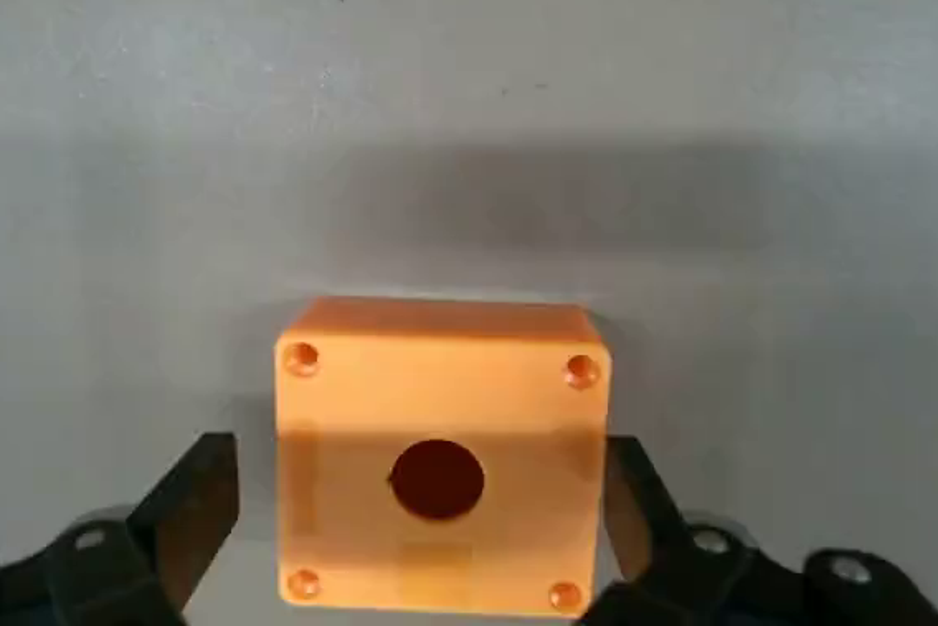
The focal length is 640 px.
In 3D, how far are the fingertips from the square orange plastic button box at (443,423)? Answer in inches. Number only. 0.5
